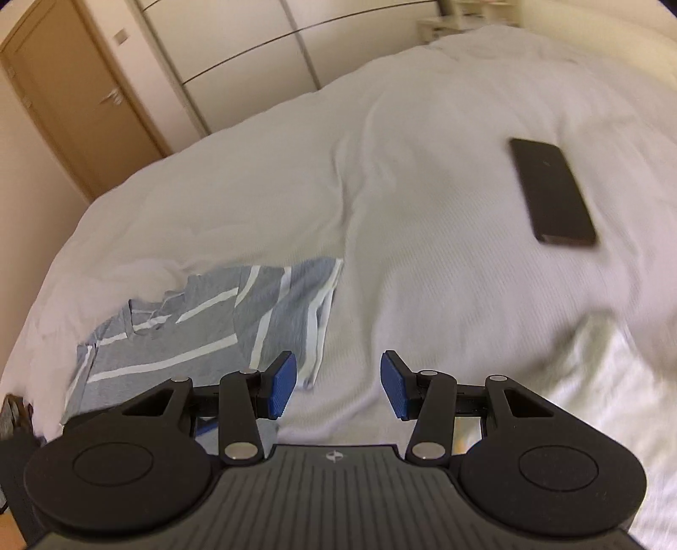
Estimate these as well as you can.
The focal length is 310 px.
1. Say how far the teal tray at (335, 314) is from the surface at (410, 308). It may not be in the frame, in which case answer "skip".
skip
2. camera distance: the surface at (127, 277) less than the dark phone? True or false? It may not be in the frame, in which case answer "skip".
False
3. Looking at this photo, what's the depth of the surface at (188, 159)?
32.8 inches
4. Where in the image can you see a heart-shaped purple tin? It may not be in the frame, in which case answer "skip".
skip
